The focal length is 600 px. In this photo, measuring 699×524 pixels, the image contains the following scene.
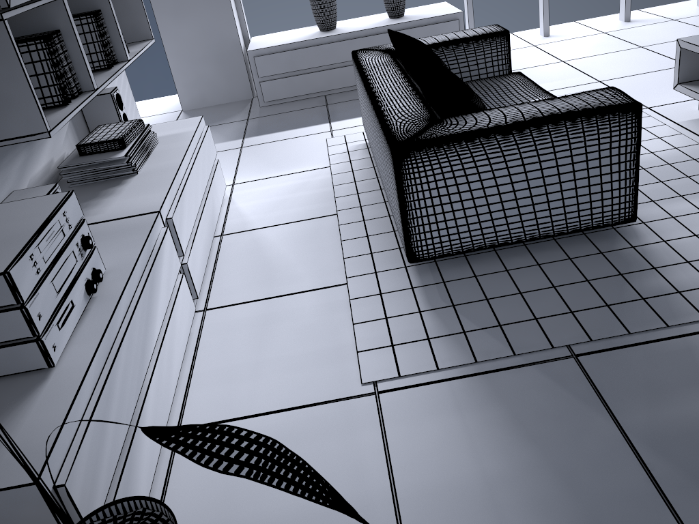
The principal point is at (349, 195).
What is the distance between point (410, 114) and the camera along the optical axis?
2.32 metres

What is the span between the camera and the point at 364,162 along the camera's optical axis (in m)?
3.40

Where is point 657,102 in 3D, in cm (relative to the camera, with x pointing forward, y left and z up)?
(349, -179, 54)

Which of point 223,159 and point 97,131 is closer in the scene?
point 97,131

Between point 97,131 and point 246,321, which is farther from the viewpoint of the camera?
point 97,131

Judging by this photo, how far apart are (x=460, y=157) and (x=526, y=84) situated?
130cm

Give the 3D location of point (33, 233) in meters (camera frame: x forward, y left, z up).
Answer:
(1.46, 0.77, -0.09)

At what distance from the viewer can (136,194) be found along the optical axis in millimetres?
2320

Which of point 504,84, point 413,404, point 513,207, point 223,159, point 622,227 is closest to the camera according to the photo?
point 413,404

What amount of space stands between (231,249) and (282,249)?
25 centimetres

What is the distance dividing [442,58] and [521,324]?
184 centimetres

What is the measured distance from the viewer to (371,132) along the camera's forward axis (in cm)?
297

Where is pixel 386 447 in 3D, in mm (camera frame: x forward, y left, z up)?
(1619, -100, -681)

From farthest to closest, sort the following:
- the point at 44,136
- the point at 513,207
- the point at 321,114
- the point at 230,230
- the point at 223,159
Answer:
the point at 321,114, the point at 223,159, the point at 230,230, the point at 513,207, the point at 44,136

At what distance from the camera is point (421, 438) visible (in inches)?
64.0

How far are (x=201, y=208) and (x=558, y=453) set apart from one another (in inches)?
70.4

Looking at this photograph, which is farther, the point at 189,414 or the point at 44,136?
the point at 44,136

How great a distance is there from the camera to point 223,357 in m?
2.06

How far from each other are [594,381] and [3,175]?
2105 millimetres

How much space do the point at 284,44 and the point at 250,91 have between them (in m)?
0.62

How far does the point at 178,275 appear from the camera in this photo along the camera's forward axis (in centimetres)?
221

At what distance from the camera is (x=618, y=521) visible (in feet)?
4.38

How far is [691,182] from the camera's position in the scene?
2.60m
